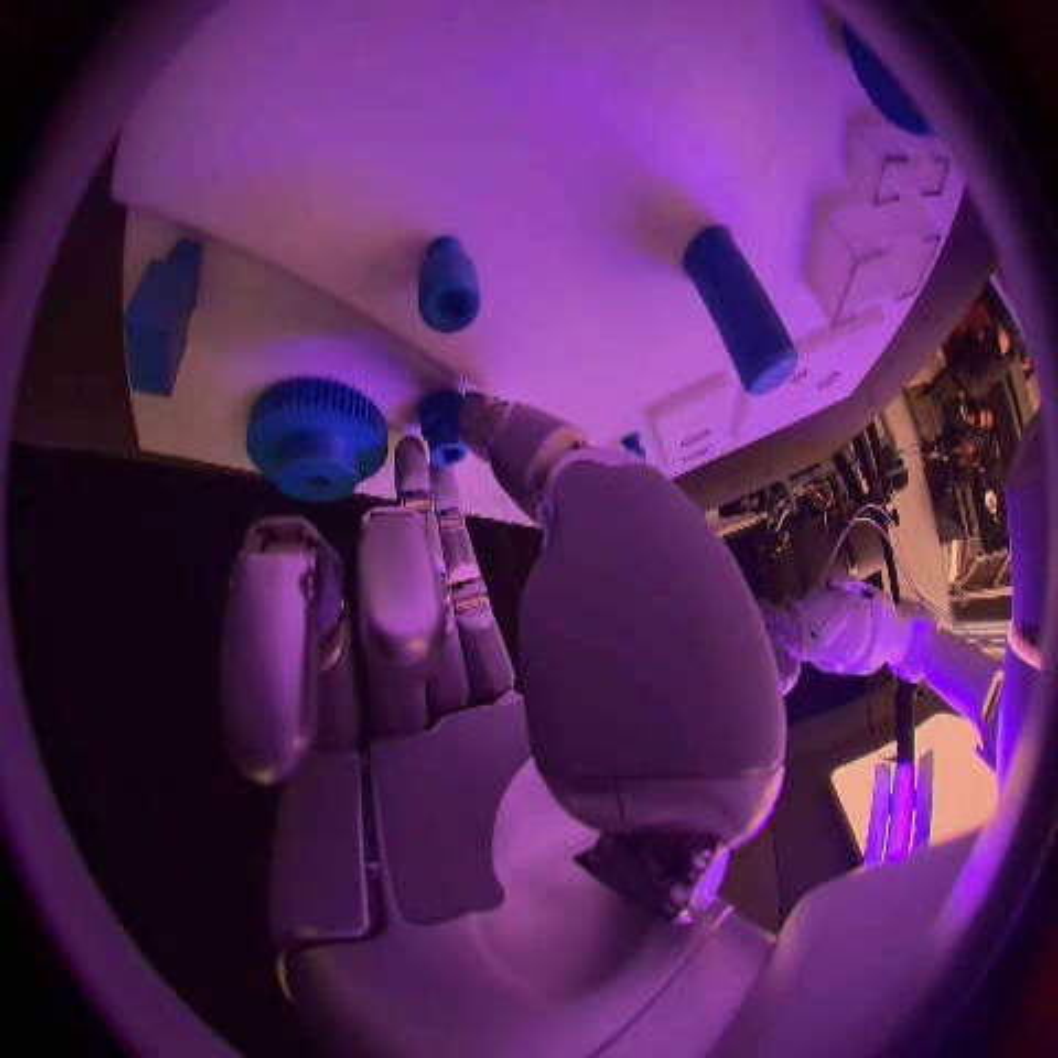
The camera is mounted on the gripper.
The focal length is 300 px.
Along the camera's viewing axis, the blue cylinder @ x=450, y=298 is 5 cm out.
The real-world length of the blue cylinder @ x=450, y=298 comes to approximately 2 cm.
